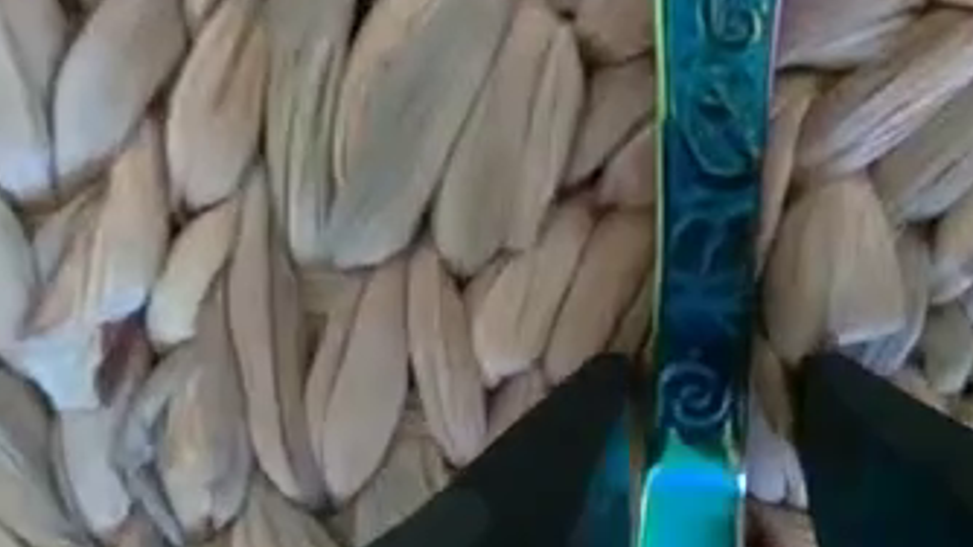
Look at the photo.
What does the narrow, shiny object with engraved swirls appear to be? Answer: It appears to be the decorated handle of a utensil.
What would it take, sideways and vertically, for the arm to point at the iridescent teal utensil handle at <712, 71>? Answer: left by 0.2 centimeters; up by 3.9 centimeters
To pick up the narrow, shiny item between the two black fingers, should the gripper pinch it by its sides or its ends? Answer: Sides
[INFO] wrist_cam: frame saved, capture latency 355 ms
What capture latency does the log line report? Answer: The log line reports a capture latency of 355 ms.
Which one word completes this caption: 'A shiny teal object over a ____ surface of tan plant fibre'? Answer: Woven
